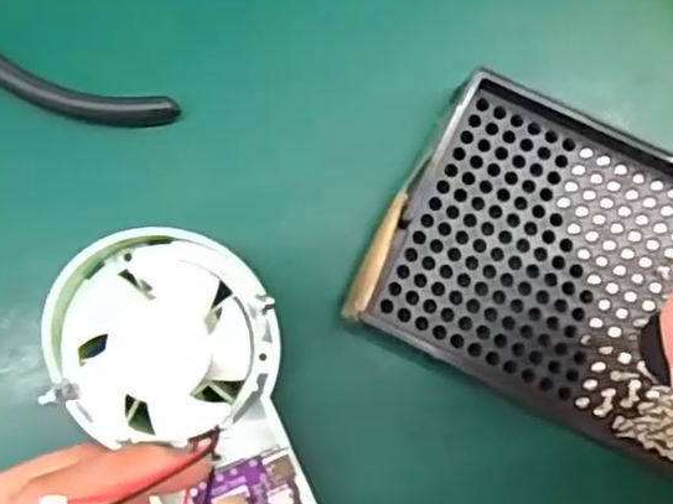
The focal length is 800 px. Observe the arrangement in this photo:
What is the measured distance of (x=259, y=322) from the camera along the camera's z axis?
227 mm

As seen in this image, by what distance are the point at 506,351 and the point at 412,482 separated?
0.165 feet

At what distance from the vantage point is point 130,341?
209 mm

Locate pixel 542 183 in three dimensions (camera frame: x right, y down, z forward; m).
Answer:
(0.064, -0.022, 0.264)

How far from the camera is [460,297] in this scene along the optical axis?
0.845 feet

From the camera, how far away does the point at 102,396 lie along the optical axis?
212 millimetres

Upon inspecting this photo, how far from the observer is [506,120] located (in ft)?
0.870

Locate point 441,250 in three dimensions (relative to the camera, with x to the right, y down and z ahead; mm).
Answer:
(32, 0, 259)

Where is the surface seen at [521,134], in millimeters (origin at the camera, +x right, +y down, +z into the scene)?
(58, -38, 265)

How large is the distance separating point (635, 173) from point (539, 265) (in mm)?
43

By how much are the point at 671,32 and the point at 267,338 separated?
7.29 inches

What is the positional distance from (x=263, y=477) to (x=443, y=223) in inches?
3.79

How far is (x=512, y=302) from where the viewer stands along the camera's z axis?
25.9 cm

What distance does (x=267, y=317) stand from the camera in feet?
0.748

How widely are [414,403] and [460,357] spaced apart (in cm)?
2.1

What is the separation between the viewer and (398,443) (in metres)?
0.258

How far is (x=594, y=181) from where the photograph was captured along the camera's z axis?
0.265m

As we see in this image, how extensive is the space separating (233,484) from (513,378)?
93 mm
